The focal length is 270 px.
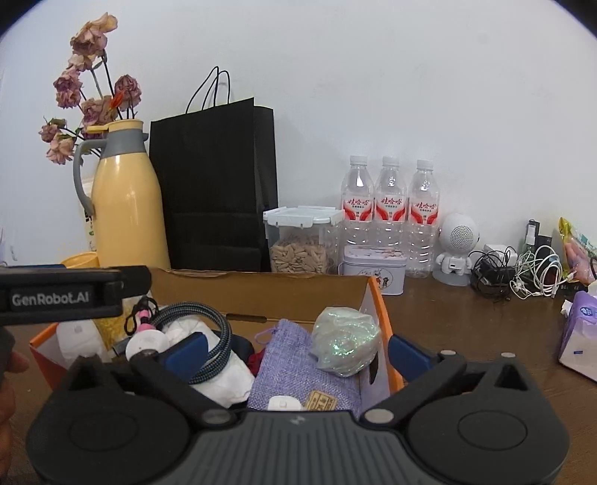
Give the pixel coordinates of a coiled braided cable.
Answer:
(203, 317)

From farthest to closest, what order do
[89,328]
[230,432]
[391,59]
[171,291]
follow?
[391,59]
[171,291]
[89,328]
[230,432]

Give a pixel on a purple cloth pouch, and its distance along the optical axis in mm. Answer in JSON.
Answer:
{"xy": [295, 358], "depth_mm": 231}

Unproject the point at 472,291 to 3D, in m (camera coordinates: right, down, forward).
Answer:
(0.328, 0.041, 0.450)

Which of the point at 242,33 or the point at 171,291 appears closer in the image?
the point at 171,291

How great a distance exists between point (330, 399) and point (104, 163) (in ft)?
1.56

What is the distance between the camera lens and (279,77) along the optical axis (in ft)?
1.57

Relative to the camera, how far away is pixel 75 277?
0.09 m

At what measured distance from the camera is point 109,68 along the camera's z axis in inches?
20.34

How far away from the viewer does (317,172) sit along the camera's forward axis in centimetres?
53.6

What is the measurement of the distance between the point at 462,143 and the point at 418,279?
0.972 feet

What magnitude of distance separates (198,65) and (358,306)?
629 millimetres

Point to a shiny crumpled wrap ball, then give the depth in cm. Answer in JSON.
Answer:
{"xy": [345, 345], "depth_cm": 21.6}

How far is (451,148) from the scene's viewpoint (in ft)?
1.50

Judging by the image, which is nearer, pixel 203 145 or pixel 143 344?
pixel 143 344

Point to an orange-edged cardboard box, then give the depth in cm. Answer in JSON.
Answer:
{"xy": [261, 289], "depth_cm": 35.6}

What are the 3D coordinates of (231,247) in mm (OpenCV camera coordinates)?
(-123, -41, 499)

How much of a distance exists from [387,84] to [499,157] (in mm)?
279

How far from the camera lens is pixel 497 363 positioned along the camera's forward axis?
7.1cm

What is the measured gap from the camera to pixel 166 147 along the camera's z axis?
0.48 m

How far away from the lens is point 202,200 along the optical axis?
0.49m
